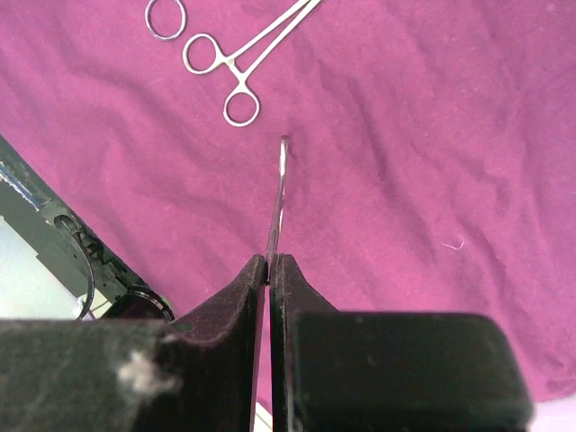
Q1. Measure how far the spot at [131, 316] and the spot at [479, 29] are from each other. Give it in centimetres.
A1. The distance is about 35.3 centimetres.

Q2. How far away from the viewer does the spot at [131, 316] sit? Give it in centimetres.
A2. It's roughly 33.4 centimetres from the lens.

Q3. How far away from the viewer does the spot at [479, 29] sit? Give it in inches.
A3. Maybe 7.8 inches.

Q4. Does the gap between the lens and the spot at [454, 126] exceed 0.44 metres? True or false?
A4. false

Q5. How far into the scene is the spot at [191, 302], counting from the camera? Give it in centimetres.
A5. The spot at [191, 302] sits about 35.6 centimetres away.

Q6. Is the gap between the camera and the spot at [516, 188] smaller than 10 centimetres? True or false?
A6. false

